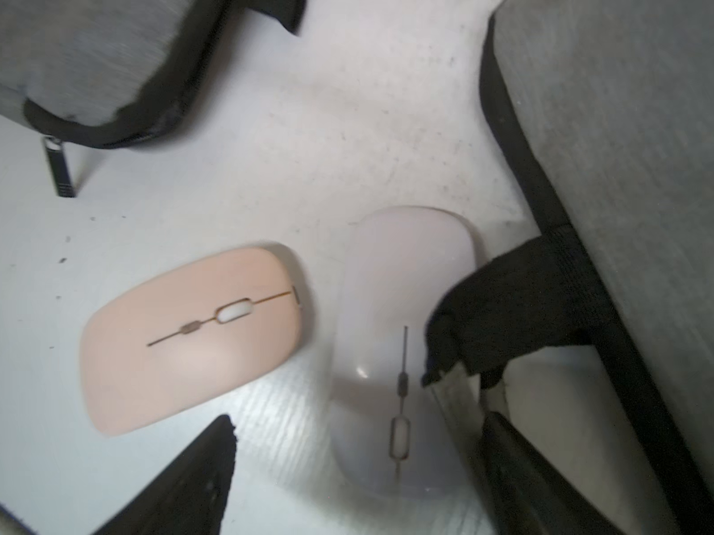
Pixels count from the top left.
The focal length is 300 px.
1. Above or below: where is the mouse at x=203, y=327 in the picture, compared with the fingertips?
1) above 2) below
1)
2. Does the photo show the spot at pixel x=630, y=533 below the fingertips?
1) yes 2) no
1)
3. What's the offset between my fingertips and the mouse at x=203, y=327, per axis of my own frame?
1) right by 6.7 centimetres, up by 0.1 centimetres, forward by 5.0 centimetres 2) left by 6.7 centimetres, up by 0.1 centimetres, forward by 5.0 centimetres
2)
